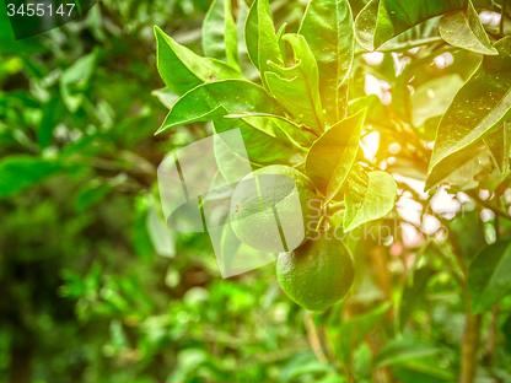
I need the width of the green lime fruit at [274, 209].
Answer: 4.8 centimeters
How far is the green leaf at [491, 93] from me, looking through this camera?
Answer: 24.1 centimeters
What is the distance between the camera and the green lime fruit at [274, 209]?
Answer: 25.7 centimeters
